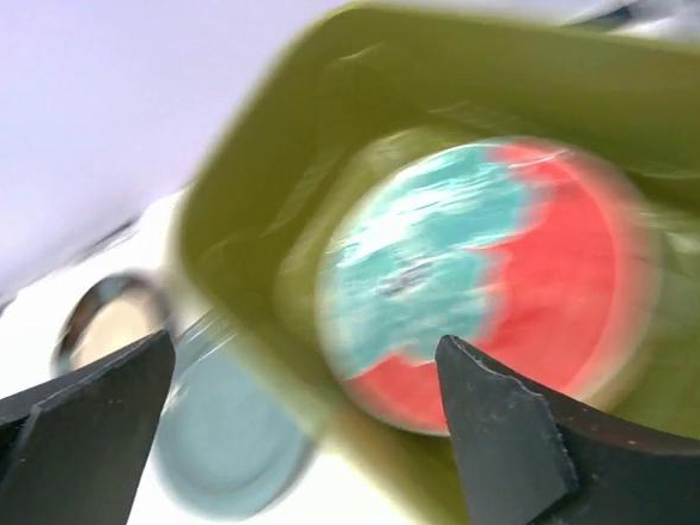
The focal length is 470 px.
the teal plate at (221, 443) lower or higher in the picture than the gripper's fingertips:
Lower.
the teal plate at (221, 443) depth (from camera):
48 centimetres.
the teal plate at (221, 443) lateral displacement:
10 centimetres left.
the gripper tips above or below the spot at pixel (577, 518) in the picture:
Above.
